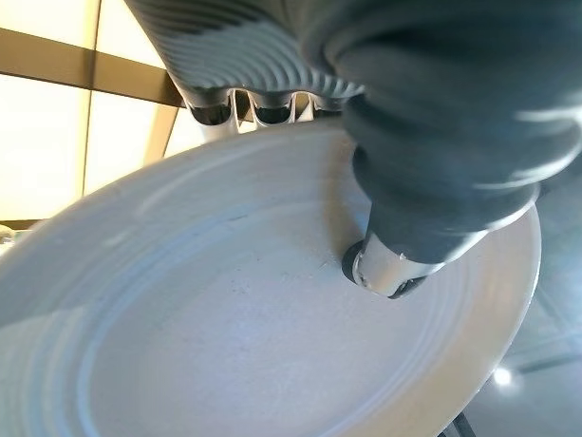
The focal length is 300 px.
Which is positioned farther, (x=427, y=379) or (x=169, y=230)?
(x=427, y=379)

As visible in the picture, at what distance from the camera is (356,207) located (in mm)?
108

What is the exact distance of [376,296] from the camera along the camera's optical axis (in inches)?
5.57

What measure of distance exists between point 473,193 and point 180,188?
72 mm

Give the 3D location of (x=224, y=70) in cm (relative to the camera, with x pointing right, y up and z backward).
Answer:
(-1.7, 3.8, -8.0)

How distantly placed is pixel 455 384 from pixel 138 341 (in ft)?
0.60

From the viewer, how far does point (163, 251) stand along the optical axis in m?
0.09

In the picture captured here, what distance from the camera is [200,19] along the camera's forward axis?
2.64 inches

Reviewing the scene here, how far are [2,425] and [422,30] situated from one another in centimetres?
15.0

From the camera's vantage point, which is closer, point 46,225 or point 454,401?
point 46,225

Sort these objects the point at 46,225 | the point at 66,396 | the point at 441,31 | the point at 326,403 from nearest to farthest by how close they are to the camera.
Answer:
the point at 441,31 → the point at 46,225 → the point at 66,396 → the point at 326,403

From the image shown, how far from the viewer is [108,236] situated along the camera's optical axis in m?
0.08

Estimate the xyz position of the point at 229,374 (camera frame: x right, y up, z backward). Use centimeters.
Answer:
(-2.7, -7.0, -13.0)

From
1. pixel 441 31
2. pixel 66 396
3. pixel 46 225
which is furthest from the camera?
pixel 66 396

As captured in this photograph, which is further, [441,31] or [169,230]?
[169,230]

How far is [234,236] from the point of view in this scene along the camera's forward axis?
0.329 feet

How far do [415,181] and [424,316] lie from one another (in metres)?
0.12

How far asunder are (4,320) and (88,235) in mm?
31

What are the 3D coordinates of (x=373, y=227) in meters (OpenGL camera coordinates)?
(0.026, -0.003, -0.091)

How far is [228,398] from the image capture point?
0.13 meters

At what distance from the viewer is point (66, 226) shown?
74 millimetres

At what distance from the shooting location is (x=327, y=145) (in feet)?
0.30

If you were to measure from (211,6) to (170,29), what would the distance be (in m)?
0.01
